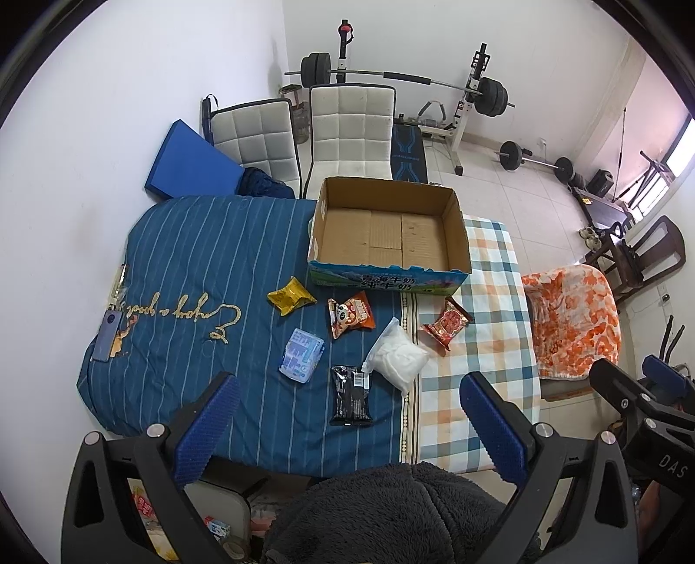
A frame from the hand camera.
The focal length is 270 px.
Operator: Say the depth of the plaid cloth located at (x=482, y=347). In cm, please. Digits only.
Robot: 54.4
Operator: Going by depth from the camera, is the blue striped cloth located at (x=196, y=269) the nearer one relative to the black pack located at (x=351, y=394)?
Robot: Nope
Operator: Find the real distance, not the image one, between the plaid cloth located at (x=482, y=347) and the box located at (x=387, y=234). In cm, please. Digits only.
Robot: 36.2
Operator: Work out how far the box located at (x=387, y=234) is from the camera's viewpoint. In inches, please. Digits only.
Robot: 26.2
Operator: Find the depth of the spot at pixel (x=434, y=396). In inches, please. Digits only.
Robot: 19.7
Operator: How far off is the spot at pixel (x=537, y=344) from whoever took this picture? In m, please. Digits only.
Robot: 0.730
